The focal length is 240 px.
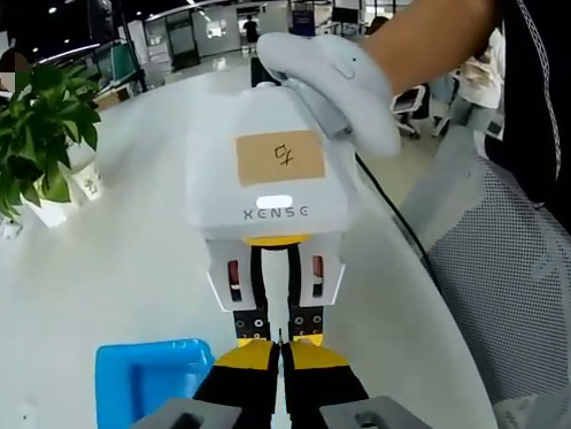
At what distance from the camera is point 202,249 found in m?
0.302

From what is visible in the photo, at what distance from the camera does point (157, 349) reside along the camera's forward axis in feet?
0.532

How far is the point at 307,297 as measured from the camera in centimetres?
14.7

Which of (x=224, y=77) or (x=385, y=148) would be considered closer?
(x=385, y=148)

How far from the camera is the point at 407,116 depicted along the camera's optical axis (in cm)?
193.1

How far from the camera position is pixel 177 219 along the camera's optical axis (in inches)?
13.69

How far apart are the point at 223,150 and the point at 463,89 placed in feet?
6.376

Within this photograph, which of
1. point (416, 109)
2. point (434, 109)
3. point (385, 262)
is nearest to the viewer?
point (385, 262)

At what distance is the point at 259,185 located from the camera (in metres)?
0.070

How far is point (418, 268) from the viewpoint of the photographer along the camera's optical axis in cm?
26.0

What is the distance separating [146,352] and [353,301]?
0.695 ft

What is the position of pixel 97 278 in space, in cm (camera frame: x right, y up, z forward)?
(-27.9, -8.9, 27.0)

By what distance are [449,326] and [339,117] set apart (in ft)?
0.840

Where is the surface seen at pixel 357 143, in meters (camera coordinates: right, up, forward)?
(0.026, 0.026, 0.084)

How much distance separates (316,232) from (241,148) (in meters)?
0.035

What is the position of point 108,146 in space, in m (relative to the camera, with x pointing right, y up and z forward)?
(-0.581, 0.238, 0.627)

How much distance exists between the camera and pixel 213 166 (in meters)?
0.072

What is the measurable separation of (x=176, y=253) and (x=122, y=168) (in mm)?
363

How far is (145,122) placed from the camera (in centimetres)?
72.7

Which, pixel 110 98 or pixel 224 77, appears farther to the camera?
pixel 110 98

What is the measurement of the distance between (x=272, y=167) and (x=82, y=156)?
558 millimetres

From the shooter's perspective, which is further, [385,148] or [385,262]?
[385,262]

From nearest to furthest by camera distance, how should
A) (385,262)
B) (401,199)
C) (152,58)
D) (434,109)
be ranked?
1. (385,262)
2. (401,199)
3. (434,109)
4. (152,58)
